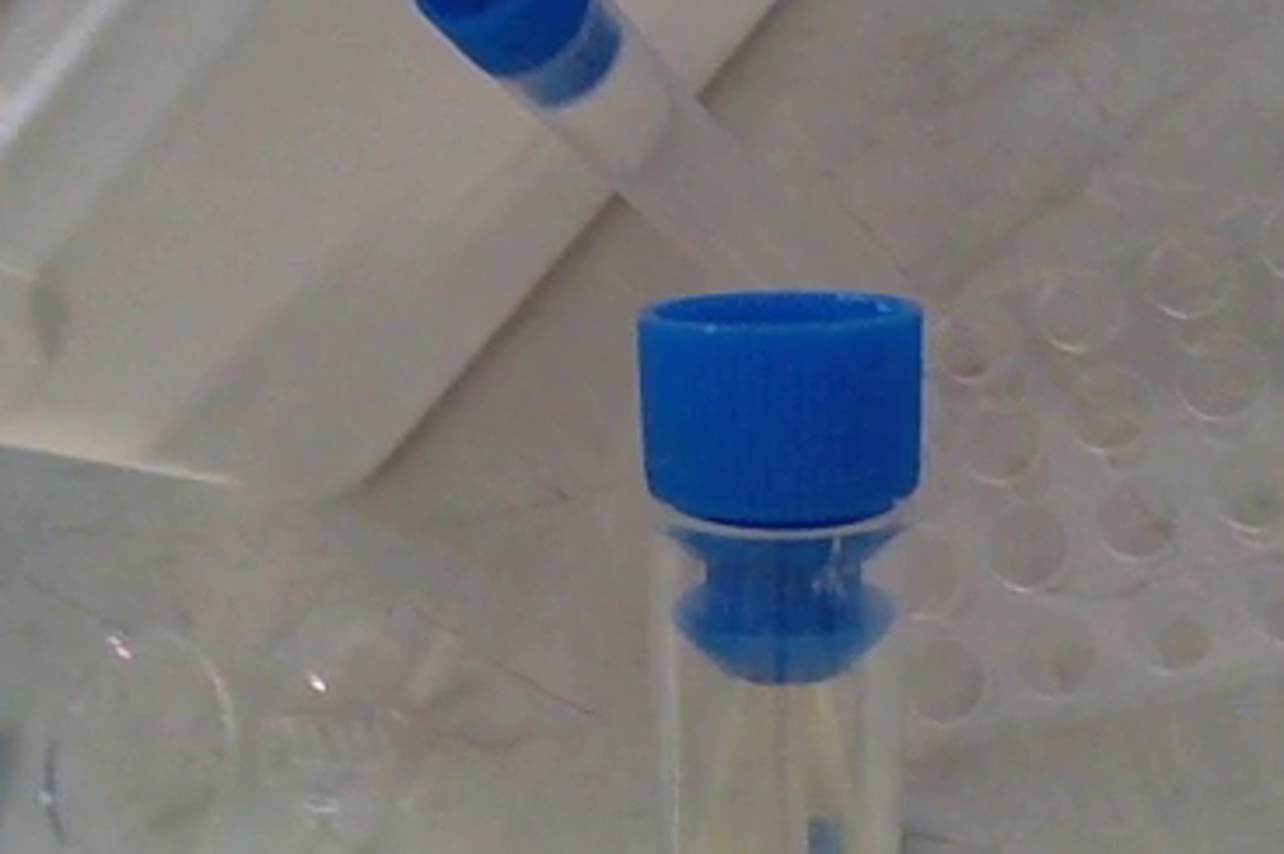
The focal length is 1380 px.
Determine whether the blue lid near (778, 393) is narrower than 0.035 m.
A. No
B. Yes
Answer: B.
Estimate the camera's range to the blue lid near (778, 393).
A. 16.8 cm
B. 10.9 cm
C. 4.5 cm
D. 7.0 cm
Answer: D.
